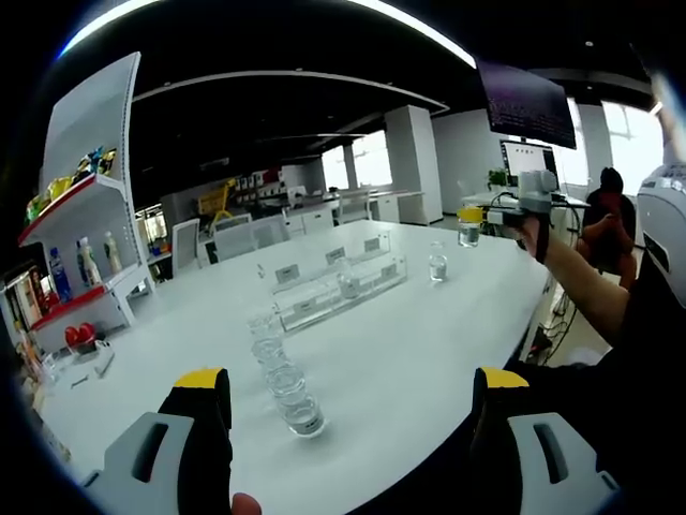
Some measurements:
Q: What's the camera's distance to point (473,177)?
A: 4.35m
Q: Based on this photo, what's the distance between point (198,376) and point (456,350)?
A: 0.34m
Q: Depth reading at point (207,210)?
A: 2.30m
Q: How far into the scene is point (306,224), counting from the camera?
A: 2.69m
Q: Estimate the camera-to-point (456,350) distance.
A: 0.31m
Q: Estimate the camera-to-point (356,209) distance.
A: 3.04m
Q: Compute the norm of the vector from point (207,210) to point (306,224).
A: 1.26m
